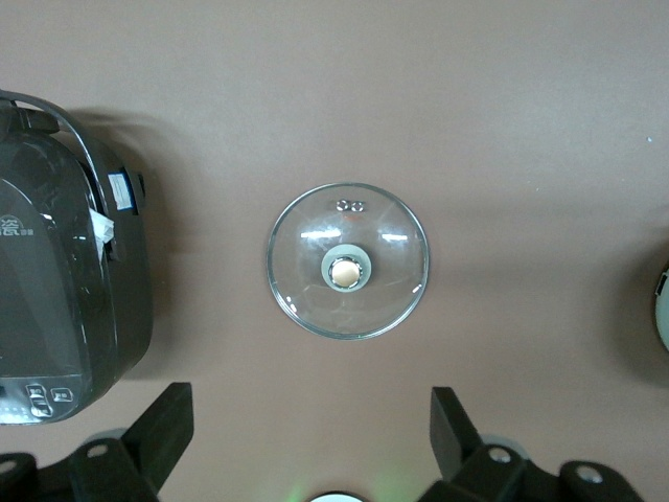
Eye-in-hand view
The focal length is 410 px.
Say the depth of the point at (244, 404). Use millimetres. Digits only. 670
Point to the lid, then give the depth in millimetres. (314, 277), 615 mm
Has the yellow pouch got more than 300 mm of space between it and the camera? Not found.
